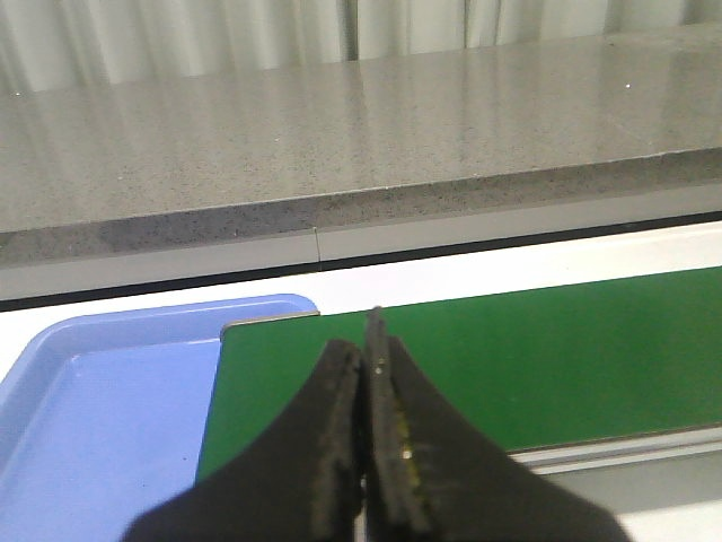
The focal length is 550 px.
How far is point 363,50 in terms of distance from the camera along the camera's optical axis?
111.7 cm

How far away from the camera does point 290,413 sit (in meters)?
0.08

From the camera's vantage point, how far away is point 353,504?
8.1cm

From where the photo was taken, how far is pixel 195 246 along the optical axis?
0.60 metres

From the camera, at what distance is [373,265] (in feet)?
2.06

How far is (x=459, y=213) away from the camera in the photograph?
60.3 centimetres

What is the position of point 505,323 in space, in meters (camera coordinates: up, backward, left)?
(-0.058, -0.414, -0.108)

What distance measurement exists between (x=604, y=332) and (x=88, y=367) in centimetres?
44.4

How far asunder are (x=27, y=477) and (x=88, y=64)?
911 millimetres

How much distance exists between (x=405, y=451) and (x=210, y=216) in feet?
1.76

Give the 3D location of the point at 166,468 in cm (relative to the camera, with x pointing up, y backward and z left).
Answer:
(-16.3, -41.0, 14.4)

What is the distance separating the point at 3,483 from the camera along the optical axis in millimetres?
407

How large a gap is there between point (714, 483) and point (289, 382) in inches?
11.16

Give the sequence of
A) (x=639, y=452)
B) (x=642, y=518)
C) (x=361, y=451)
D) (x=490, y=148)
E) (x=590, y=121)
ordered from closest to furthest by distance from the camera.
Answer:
1. (x=361, y=451)
2. (x=639, y=452)
3. (x=642, y=518)
4. (x=490, y=148)
5. (x=590, y=121)

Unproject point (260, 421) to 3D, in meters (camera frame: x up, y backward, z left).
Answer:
(-0.113, -0.358, 0.066)

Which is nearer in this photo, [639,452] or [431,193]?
[639,452]

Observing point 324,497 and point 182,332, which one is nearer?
point 324,497

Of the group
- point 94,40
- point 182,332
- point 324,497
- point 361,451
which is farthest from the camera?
point 94,40

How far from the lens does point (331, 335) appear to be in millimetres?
422

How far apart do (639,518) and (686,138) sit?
43.4 centimetres

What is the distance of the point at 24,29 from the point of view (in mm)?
1048

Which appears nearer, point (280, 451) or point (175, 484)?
point (280, 451)

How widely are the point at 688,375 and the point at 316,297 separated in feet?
1.13
